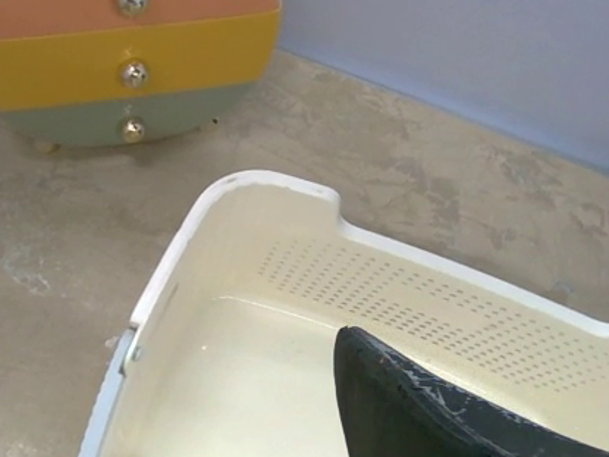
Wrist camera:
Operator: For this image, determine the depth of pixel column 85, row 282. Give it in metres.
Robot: 0.522 m
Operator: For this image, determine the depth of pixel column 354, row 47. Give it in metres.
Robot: 0.662 m
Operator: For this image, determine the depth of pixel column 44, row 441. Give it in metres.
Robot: 0.464 m
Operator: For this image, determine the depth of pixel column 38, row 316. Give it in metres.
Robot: 0.500 m
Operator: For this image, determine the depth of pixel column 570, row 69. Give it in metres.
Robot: 0.622 m
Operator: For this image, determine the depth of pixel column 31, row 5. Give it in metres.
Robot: 0.378 m
